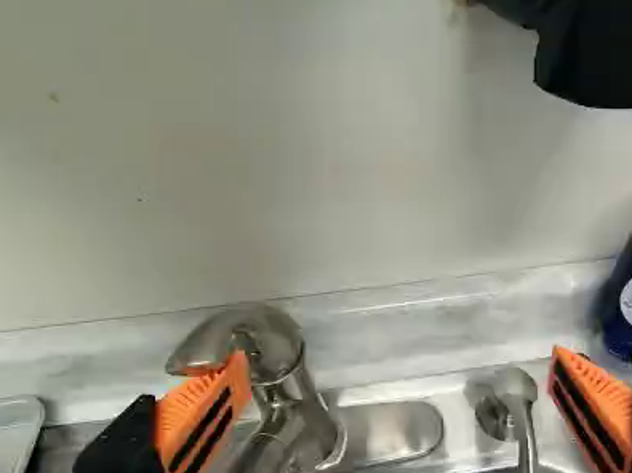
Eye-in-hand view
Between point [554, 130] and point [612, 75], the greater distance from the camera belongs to point [554, 130].
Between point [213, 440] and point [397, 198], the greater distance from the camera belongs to point [397, 198].
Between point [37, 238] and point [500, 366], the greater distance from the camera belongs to point [500, 366].
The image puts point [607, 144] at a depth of twenty-seven centimetres.
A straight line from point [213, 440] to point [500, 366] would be thirty-four centimetres long.
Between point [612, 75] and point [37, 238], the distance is thirty-nine centimetres.
